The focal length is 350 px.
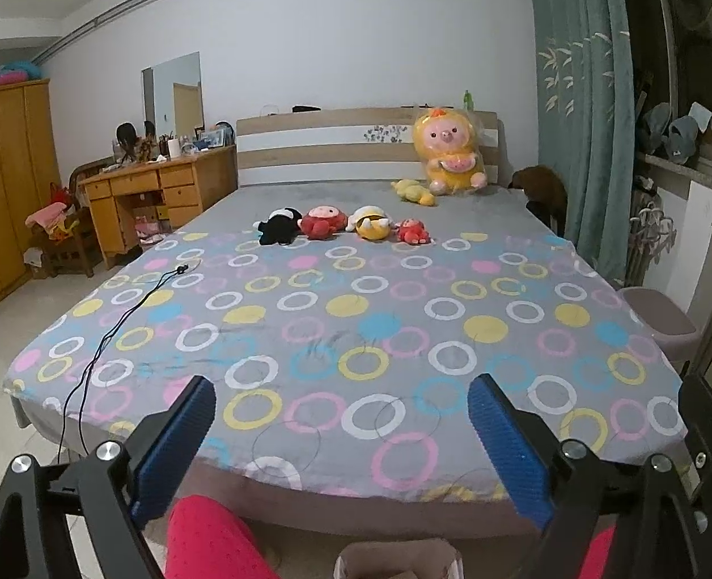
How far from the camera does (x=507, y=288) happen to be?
93.7 cm

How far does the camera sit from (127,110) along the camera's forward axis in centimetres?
217.7

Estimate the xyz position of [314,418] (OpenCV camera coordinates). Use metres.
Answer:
(-0.070, 0.221, 0.567)

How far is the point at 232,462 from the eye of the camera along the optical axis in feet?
1.580

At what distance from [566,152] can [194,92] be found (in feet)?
8.265

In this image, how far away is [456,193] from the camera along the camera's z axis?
186.3 cm

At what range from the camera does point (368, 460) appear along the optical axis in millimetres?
488

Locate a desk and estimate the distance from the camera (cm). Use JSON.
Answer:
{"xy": [181, 197], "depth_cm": 197.2}

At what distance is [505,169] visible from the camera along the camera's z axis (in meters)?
2.092

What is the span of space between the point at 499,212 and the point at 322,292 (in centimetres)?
107.6

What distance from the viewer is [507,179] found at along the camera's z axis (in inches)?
83.27

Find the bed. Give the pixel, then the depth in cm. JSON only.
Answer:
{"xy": [346, 300], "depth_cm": 92.0}

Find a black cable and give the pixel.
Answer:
[116,327]

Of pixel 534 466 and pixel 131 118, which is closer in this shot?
pixel 534 466

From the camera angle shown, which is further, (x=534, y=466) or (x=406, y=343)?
(x=406, y=343)

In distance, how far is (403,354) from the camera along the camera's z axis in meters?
0.714

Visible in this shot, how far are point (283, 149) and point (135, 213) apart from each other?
4.086 ft

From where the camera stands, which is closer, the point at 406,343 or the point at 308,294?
the point at 406,343

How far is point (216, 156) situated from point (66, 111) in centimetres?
214.6

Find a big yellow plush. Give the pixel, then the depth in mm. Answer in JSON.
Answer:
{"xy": [450, 152], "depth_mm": 1791}

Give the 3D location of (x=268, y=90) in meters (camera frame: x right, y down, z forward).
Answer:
(-0.591, -1.365, 2.058)
